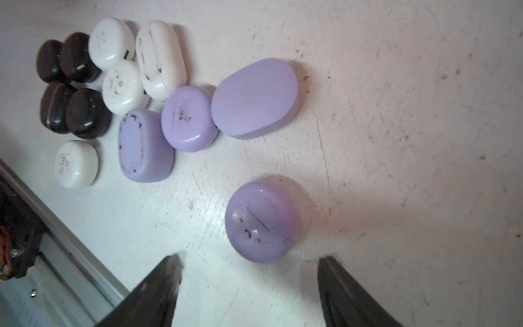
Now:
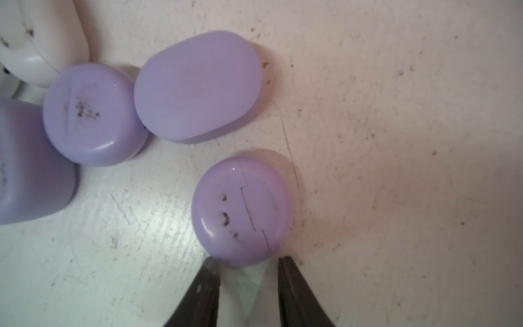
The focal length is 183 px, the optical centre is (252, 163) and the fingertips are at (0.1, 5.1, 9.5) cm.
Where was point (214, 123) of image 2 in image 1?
[260, 124]
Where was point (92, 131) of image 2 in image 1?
[186, 128]
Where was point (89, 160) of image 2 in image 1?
[182, 147]
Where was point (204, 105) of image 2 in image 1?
[254, 111]
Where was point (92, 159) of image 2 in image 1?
[184, 147]
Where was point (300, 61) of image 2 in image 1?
[336, 73]
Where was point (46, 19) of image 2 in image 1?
[167, 62]
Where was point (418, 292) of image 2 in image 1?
[452, 297]
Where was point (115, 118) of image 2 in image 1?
[199, 121]
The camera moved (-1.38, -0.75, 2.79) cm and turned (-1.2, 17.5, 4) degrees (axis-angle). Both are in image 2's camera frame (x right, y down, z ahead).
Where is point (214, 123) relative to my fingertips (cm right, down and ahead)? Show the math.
Match in image 1: (260, 124)
Lens distortion: small
Corrected for the turn = (260, 124) rotated by (1.2, -17.5, -4) degrees = (200, 120)
Disparity in x = 200 - 214 = -14 px
Pixels from centre = 200 - 252 = -52 px
Depth = (focal length × move right - pixels from centre × move ahead) / disparity = (183 × (-1.38) - (-52) × 2.79) / (-14) = (-252.54 - (-145.08)) / (-14) = -107.46 / (-14) = 7.7 cm
Right of the camera ≈ -1.6 cm
Down from the camera ≈ -1.5 cm
Offset = (right, down, depth) - fingertips = (-1.6, -1.5, 7.7) - (0.1, 5.1, 9.5) = (-1.7, -6.6, -1.8) cm
Would the fingertips close on that exact spot? no
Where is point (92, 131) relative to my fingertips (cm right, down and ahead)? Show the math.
Match in image 1: (186, 128)
Lens distortion: small
Corrected for the turn = (186, 128) rotated by (1.2, -17.5, -4) degrees = (109, 125)
Disparity in x = 109 - 92 = 17 px
Pixels from centre = 109 - 252 = -143 px
Depth = (focal length × move right - pixels from centre × move ahead) / disparity = (183 × (-1.38) - (-143) × 2.79) / 17 = (-252.54 - (-398.97)) / 17 = 146.43 / 17 = 8.6 cm
Right of the camera = (x - centre x) × depth / focal length = (92 - 252) × 8.6 / 183 = -7.5 cm
Down from the camera = (y - centre y) × depth / focal length = (131 - 163) × 8.6 / 183 = -1.5 cm
Offset = (right, down, depth) - fingertips = (-7.5, -1.5, 8.6) - (0.1, 5.1, 9.5) = (-7.6, -6.6, -0.9) cm
Would the fingertips close on that exact spot? no
